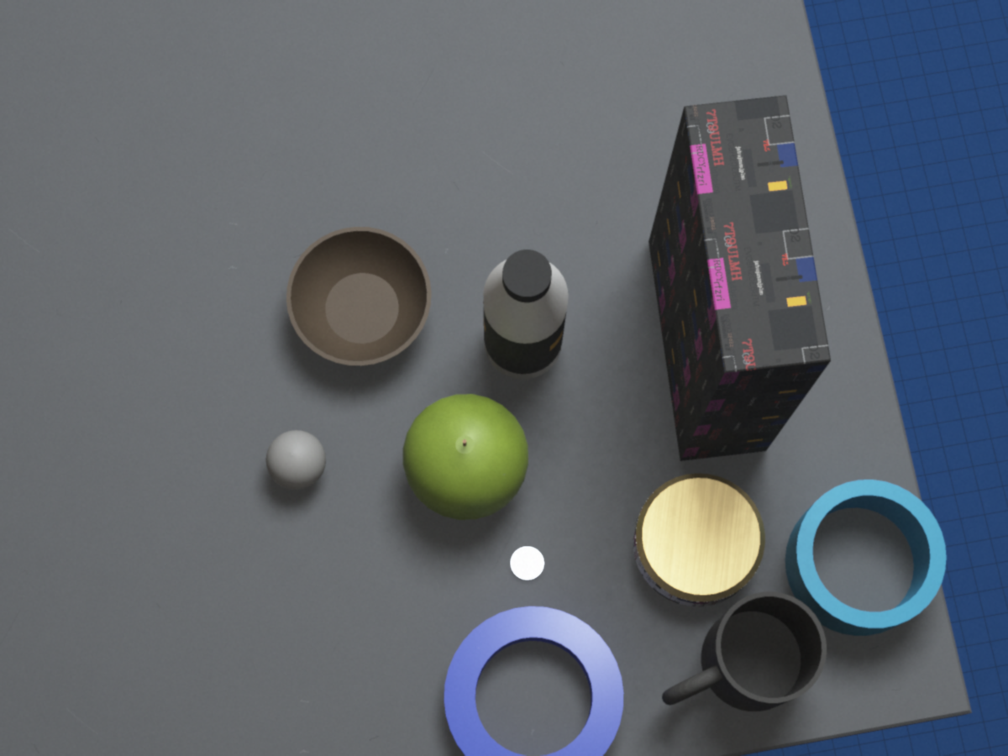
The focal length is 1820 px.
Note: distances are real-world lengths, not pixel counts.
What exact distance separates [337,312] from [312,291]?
2.3 centimetres

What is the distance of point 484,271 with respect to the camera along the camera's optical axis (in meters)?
1.265

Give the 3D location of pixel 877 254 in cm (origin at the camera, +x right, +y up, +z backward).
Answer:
(46.5, 15.4, -226.0)

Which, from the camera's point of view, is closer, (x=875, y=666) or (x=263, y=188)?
(x=875, y=666)

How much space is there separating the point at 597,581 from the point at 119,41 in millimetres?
516

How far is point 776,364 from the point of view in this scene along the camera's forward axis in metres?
0.996

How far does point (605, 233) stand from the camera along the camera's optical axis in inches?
50.11

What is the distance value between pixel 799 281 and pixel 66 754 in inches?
22.34

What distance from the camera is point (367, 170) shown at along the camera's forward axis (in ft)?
4.210

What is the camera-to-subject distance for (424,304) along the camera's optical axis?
1229 mm

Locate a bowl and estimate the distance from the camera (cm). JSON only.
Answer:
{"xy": [359, 296], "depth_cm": 125.6}

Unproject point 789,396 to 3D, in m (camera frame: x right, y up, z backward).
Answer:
(0.169, -0.011, -1.073)

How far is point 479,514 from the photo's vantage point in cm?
117.8

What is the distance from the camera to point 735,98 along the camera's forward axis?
4.258ft

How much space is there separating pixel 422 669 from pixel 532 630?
0.079 meters

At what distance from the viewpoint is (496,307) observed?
1131 millimetres

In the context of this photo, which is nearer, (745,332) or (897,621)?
(745,332)

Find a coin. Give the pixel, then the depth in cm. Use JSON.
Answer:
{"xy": [527, 563], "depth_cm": 121.4}

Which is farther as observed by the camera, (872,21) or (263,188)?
(872,21)
